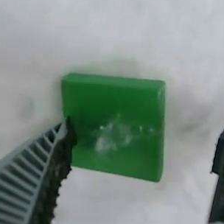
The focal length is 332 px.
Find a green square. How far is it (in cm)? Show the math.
Location: (113, 127)
Opposite edges: (108, 172), (115, 76)
Span in the image = √((115 − 108)² + (172 − 76)²) = 96 px
Actual span ≈ 3.5 cm
Distance = focal length × actual span / span in the image = 332 × 3.5 / 96 = 12.1 cm
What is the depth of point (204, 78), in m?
0.119
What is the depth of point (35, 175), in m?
0.096
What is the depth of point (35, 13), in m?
0.114
